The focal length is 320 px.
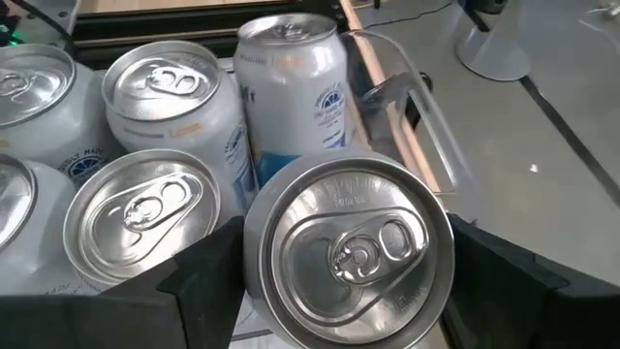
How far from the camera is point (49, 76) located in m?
0.146

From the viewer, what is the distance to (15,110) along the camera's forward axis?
136 millimetres

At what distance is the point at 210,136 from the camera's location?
0.469ft

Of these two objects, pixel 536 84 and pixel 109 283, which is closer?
pixel 109 283

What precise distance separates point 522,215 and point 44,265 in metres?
1.506

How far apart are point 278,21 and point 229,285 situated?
0.476 ft

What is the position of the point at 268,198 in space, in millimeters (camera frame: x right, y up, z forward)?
(-12, -6, 84)

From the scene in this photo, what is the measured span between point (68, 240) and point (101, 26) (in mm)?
341

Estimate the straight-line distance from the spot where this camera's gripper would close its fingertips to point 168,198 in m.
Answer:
0.066

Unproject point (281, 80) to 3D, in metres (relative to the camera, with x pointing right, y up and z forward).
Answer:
(-0.016, 0.044, 0.149)

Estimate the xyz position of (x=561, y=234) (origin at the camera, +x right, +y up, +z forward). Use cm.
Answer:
(98.6, -23.9, 125.0)

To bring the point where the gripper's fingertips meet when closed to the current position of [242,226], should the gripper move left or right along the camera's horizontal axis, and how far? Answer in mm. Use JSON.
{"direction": "left", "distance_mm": 33}

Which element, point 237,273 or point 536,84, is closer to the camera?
point 237,273

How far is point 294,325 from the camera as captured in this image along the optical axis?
7.6 cm

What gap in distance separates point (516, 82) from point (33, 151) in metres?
2.059

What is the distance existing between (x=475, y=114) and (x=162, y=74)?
1680mm

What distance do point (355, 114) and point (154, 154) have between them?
222mm

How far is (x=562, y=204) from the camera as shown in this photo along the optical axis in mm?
1324

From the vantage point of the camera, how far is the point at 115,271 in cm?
10.2

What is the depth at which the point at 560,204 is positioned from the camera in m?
1.323

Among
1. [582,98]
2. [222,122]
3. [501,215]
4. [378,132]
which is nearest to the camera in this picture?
[222,122]

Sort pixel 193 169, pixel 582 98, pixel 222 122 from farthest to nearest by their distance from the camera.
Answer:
pixel 582 98 → pixel 222 122 → pixel 193 169

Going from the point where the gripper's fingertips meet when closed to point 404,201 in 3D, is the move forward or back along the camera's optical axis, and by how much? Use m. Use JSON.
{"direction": "back", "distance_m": 0.025}

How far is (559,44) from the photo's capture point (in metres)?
1.928

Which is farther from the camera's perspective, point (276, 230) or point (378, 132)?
point (378, 132)

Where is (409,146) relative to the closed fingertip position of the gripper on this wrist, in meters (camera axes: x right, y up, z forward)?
(0.072, 0.043, 0.169)

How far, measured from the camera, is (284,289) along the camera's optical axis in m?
0.077
